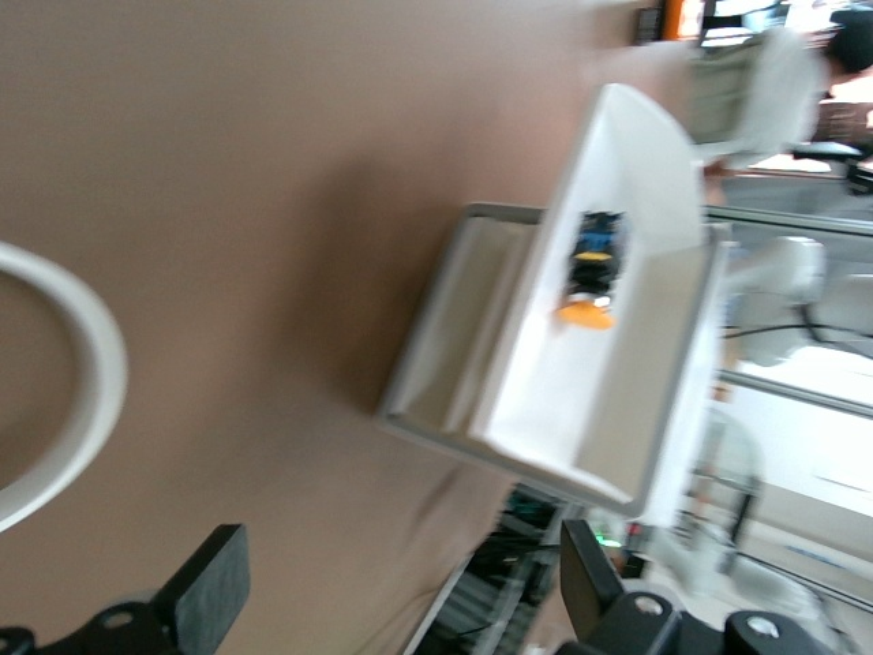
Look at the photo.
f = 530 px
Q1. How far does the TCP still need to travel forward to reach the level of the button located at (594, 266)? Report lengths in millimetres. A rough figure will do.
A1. 231 millimetres

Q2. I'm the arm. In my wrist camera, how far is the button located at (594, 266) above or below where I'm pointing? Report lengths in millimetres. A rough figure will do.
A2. 91 millimetres up

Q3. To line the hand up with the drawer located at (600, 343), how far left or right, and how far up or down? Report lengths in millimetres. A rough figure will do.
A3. 156 millimetres to the right and 25 millimetres up

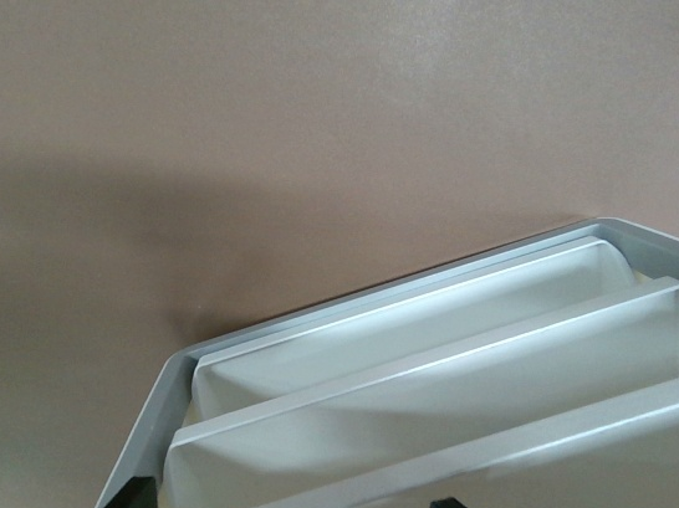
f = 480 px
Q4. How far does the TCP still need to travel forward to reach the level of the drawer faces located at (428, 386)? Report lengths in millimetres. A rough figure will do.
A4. 57 millimetres

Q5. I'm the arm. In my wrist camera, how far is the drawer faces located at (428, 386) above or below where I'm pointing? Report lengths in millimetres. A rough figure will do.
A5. 19 millimetres up

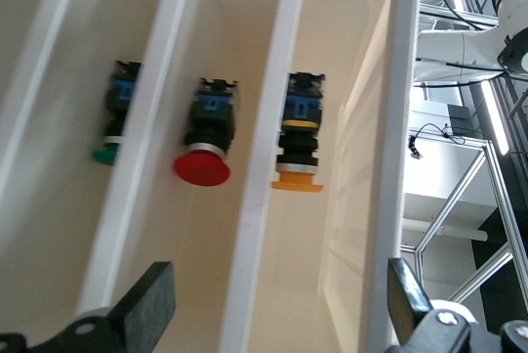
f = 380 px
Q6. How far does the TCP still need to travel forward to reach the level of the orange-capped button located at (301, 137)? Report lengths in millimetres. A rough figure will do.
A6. 86 millimetres

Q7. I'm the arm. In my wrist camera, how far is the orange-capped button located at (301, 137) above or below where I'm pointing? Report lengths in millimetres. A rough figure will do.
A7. 48 millimetres up

